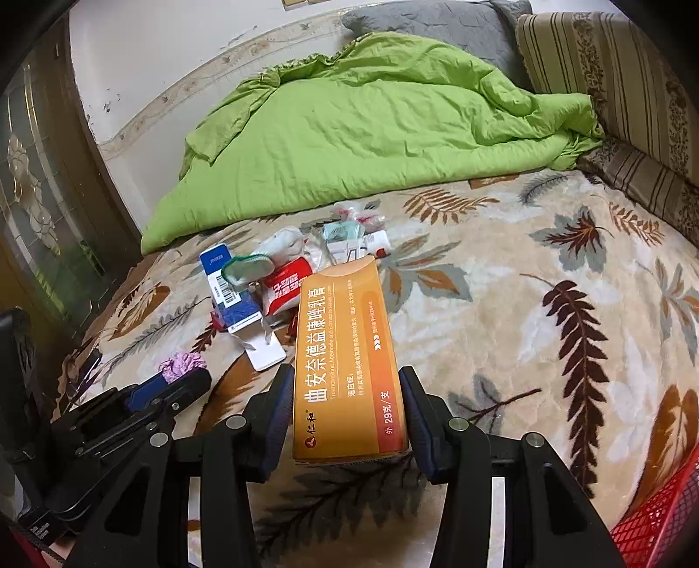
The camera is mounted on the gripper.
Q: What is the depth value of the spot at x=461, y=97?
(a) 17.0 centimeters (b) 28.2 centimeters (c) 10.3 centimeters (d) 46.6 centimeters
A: (d)
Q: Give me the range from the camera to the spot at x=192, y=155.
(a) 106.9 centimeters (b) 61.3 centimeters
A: (b)
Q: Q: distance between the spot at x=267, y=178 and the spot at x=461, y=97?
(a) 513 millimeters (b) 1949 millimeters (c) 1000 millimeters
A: (a)
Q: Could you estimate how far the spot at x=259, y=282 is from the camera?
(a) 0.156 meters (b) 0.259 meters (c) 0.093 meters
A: (b)
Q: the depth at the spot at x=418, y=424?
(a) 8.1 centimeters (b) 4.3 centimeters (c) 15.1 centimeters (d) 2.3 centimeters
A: (a)
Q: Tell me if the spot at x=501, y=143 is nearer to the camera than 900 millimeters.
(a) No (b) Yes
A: (b)
